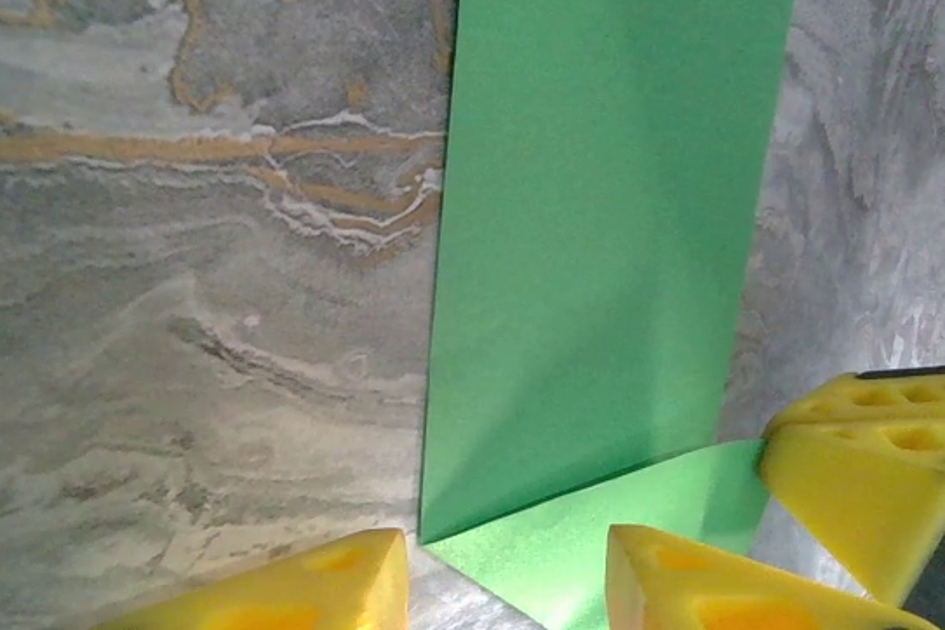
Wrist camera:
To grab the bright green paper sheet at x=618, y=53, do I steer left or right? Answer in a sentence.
Aligning the TCP with the bright green paper sheet at x=618, y=53 requires a shift to the right.
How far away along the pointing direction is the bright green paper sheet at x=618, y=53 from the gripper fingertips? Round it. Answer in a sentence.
The along-axis distance from the fingertips to the bright green paper sheet at x=618, y=53 works out to 5 centimeters.
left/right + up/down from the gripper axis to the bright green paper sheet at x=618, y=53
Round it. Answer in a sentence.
The alignment correction needed for the bright green paper sheet at x=618, y=53 in the tool frame is 2 centimeters right and 6 centimeters up.
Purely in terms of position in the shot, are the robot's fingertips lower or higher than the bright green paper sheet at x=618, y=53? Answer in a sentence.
The robot's fingertips are lower in the shot.
